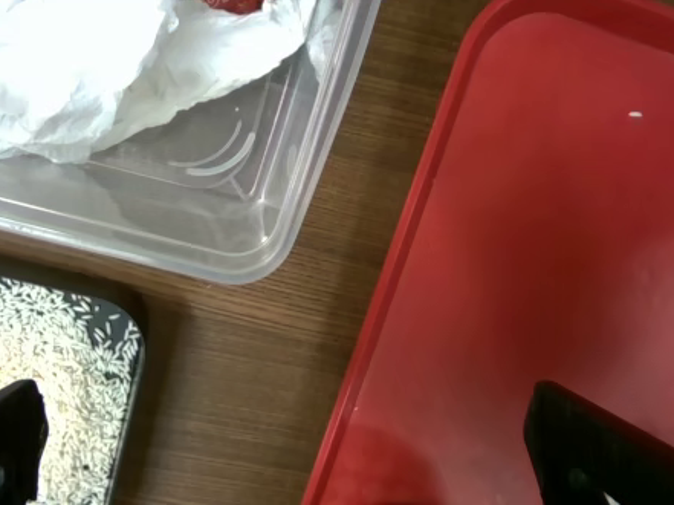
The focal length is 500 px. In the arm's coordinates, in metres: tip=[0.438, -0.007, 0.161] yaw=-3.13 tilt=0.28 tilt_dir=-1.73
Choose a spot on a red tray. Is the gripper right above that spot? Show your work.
Red tray: at (583, 265)
Where the gripper would land: (273, 240)
Error right in the image ≈ 0.170 m
Error up in the image ≈ -0.015 m
Image right, in the arm's axes = (cos(yaw), sin(yaw)) = (cos(-3.13), sin(-3.13)) = (-1.000, -0.012)
Image up, in the arm's axes = (-sin(yaw), cos(yaw)) = (0.012, -1.000)
Move = error right × image right + error up × image up = 0.170 × (-1.000, -0.012) + (-0.015) × (0.012, -1.000) = (-0.170, 0.013) m
Target = tip + move = (0.438, -0.007) + (-0.170, 0.013) = (0.268, 0.006) m
Length of the move = √((-0.170)² + 0.013²) = 0.170 m
Lined up (within 0.02 m)? 0.170 ≥ 0.02, so no
